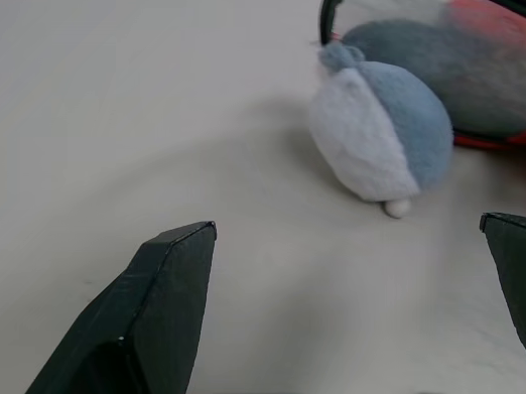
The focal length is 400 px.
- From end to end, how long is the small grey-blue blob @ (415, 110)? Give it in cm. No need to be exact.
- Best guess, 5 cm.
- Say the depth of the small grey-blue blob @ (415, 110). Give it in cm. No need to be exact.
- I'd say 16 cm.
